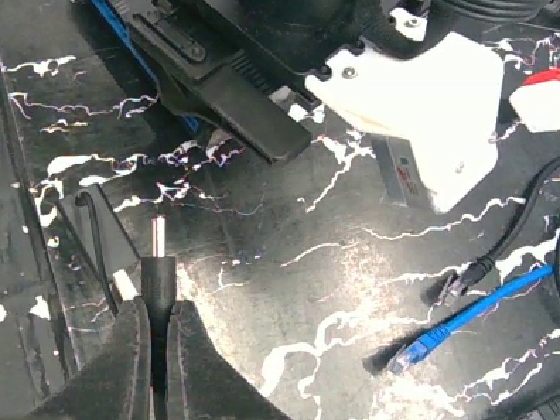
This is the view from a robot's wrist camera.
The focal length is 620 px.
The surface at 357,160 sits 16.0 inches from the camera.
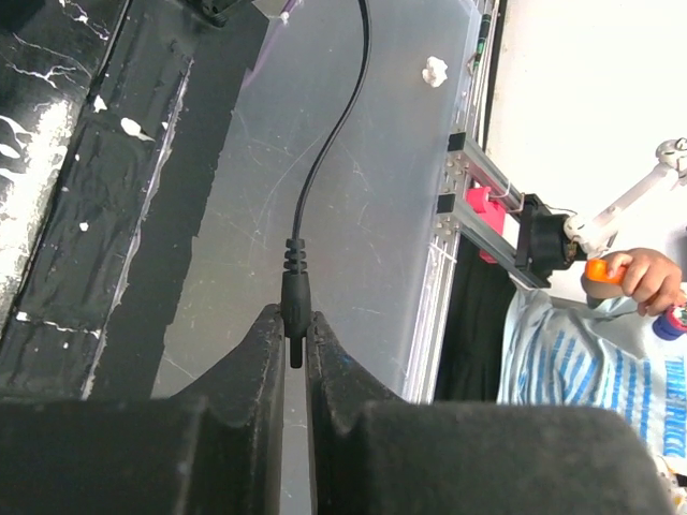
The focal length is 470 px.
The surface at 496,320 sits 40.6 inches from the camera.
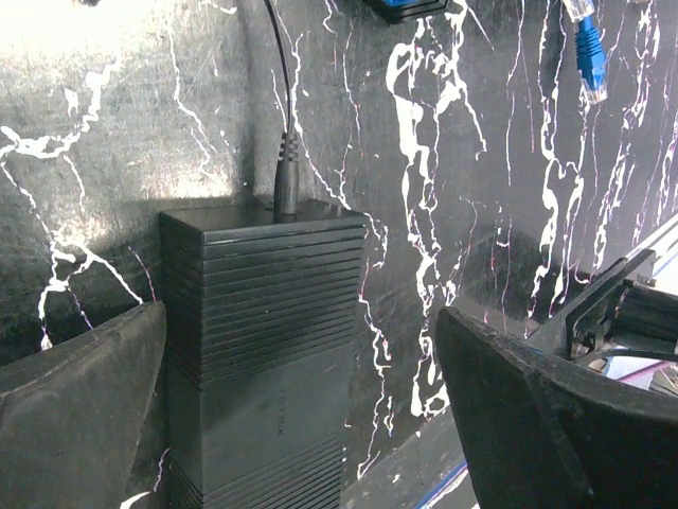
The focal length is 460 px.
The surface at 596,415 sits 2.8 inches from the camera.
